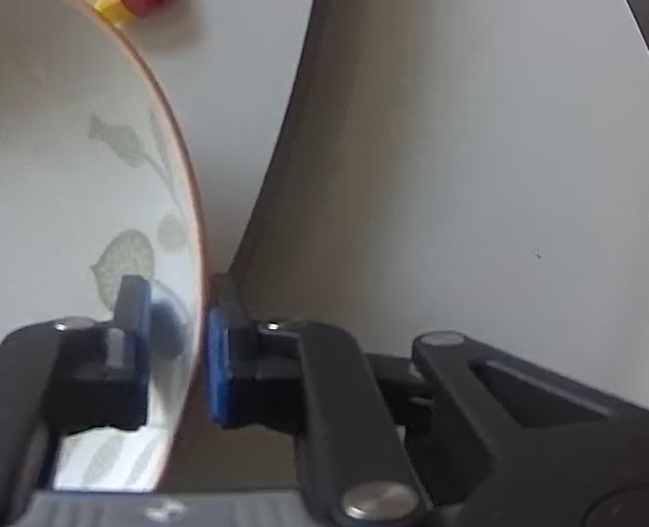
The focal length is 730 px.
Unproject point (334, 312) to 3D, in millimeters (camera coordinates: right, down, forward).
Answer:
(3, 13, 196)

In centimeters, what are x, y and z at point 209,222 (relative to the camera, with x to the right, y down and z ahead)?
(-3.0, -1.1, 19.2)

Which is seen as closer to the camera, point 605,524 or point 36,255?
point 605,524

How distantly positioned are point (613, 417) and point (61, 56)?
0.480 ft

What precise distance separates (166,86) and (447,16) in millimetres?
83

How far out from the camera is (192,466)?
191 mm

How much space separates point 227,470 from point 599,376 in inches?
3.92

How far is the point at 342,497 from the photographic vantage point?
0.205 feet

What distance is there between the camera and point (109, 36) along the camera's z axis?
14.9cm

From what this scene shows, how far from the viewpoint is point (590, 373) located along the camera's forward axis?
0.583ft

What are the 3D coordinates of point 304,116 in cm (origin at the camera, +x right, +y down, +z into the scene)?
(-0.5, -4.1, 20.1)

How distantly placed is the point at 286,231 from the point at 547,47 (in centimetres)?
8.8

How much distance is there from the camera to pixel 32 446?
6.9 centimetres

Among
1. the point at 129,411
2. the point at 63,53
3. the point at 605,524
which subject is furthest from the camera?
the point at 63,53

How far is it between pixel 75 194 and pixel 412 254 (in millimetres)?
88

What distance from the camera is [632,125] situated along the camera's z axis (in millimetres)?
179

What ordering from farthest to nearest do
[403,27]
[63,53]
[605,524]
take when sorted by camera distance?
1. [403,27]
2. [63,53]
3. [605,524]

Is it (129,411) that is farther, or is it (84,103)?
(84,103)

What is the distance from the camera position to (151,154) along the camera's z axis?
0.160 meters

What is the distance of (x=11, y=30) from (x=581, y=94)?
15.1cm

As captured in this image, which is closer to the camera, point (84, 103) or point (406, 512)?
point (406, 512)

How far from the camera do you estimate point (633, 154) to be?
178 mm

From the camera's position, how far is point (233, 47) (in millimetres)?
194
